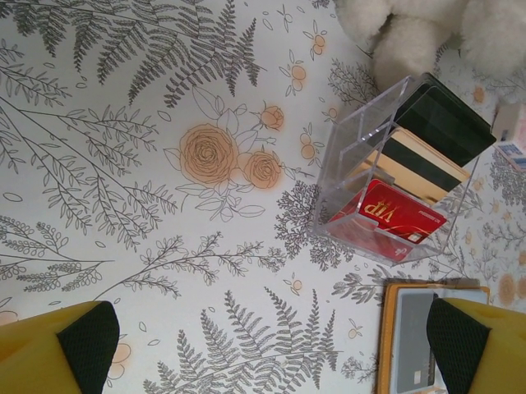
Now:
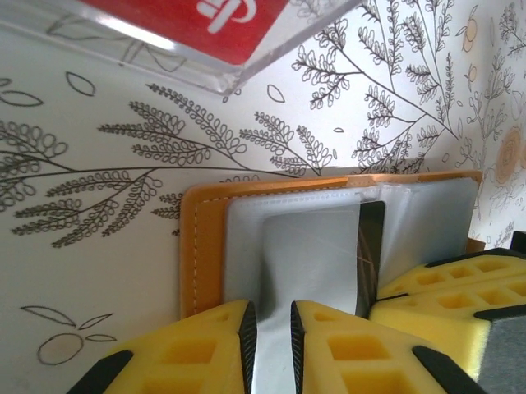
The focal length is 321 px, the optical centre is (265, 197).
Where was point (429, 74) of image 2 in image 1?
[452, 254]
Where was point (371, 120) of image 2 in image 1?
[431, 272]
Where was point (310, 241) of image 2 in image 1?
[414, 314]
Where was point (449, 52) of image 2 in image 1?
[460, 245]
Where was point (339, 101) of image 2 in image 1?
[420, 266]
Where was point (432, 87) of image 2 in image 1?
[454, 259]
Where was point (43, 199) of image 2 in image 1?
[356, 291]
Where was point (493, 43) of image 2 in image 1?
[481, 238]
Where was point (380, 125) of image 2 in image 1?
[434, 274]
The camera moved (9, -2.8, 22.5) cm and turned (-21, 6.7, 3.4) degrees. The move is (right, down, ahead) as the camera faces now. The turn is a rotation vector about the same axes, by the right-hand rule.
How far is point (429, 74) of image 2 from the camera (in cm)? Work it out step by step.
Same point in image 1: (452, 254)
Lens distortion: small
Corrected for the turn = (452, 254) rotated by (21, -6.7, -3.4) degrees = (405, 125)
Disparity in y = 125 − 74 = 51 px
Pixels from centre = 125 − 197 = -72 px
Depth = (focal length × move down − pixels from centre × move ahead) ÷ disparity = (321 × (-2.8) − (-72) × 22.5) ÷ 51 = (-898.8 − (-1620)) ÷ 51 = 721.2 ÷ 51 = 14.1 cm
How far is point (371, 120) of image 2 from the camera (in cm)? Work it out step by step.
Same point in image 1: (431, 272)
Lens distortion: small
Corrected for the turn = (431, 272) rotated by (21, -6.7, -3.4) degrees = (385, 144)
Disparity in y = 144 − 120 = 24 px
Pixels from centre = 144 − 197 = -53 px
Depth = (focal length × move down − pixels from centre × move ahead) ÷ disparity = (321 × (-2.8) − (-53) × 22.5) ÷ 24 = (-898.8 − (-1192.5)) ÷ 24 = 293.7 ÷ 24 = 12.2 cm
